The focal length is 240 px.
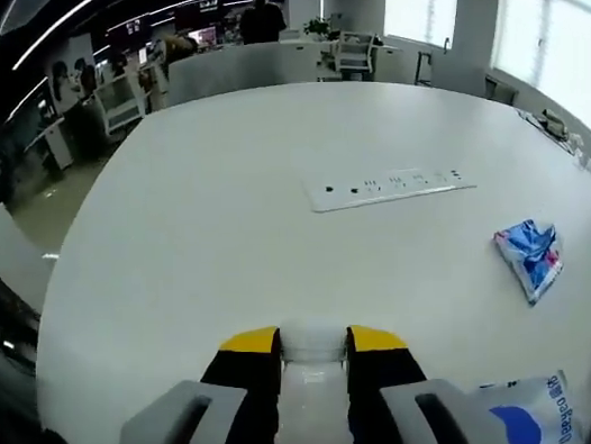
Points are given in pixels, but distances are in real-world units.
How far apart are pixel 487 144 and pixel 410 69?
10.151 ft

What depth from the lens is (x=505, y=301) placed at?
17.6 cm

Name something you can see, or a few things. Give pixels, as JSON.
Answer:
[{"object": "bottle", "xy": [309, 428]}]

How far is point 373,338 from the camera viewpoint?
0.087 metres

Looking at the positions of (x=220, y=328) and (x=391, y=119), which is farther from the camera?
(x=391, y=119)

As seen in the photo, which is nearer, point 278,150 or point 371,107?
point 278,150

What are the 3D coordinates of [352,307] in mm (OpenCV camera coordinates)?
(50, 77, 201)

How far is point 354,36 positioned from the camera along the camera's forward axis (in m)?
2.283

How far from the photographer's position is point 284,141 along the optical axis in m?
0.411

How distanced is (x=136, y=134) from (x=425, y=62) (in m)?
3.229

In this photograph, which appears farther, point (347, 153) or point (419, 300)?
point (347, 153)

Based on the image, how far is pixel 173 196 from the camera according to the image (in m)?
0.324

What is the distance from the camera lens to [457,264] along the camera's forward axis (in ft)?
0.716

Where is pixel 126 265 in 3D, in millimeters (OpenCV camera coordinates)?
(-215, 54, 241)

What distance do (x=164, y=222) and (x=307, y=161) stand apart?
229mm

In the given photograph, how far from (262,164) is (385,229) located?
211mm

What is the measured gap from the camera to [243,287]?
0.727 ft

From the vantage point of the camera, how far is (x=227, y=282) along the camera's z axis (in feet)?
0.740
